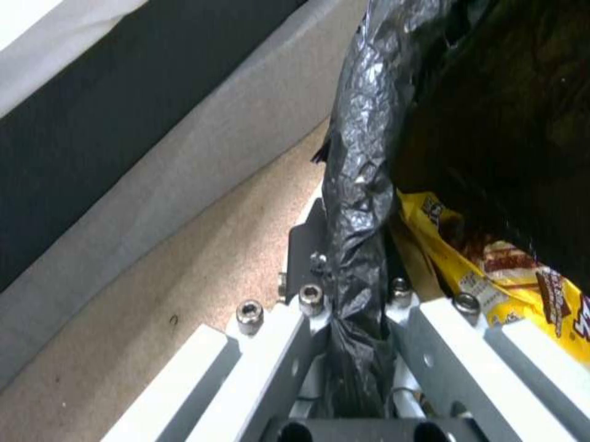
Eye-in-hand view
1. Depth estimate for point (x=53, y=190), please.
34.9 cm
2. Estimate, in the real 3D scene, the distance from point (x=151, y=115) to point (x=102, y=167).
7.9 cm
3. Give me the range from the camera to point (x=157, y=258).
55.4 cm
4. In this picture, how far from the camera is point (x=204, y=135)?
48.7 cm
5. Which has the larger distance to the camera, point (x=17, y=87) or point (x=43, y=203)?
point (x=43, y=203)
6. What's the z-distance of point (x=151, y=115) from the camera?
39.6 cm
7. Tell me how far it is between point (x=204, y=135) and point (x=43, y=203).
22.5 cm
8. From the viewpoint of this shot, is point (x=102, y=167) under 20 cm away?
no
